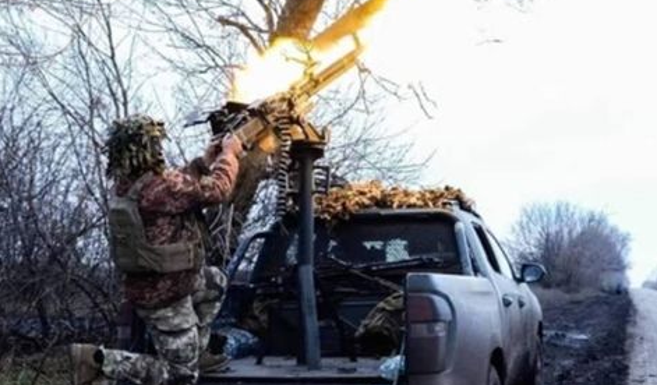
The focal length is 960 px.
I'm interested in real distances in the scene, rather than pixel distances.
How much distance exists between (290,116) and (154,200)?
1404 mm

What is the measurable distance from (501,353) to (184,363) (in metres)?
2.06

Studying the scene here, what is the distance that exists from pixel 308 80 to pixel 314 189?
2.48 feet

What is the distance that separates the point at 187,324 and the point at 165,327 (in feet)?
0.41

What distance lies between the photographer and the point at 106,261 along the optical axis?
9.21m

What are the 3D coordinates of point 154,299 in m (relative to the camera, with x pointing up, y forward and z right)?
(-0.58, 5.22, -0.95)

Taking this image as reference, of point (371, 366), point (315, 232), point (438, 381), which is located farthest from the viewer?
point (315, 232)

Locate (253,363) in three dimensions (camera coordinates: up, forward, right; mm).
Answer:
(-1092, 6097, -481)

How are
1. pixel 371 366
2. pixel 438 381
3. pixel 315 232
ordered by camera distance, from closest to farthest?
pixel 438 381, pixel 371 366, pixel 315 232

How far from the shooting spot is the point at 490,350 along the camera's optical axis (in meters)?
5.64

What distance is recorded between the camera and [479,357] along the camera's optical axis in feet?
17.5

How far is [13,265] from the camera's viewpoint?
776cm

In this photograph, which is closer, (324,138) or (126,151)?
(126,151)

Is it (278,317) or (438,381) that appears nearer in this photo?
(438,381)

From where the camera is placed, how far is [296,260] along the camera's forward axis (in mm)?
6693

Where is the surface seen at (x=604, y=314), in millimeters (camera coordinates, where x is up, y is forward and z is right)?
(-3914, 30365, 8861)

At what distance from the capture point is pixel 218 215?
9405mm

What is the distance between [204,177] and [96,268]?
433 centimetres

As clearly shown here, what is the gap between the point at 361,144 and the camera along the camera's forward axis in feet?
43.4

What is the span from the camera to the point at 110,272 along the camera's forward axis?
9.25 m

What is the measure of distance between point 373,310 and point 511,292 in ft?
4.84

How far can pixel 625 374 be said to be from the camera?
1200 cm
